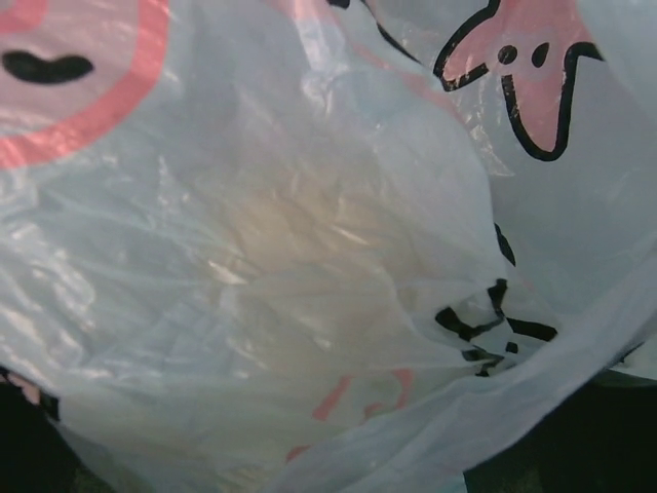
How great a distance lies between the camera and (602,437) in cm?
5.4

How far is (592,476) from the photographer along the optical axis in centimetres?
5.6

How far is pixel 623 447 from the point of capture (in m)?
0.050
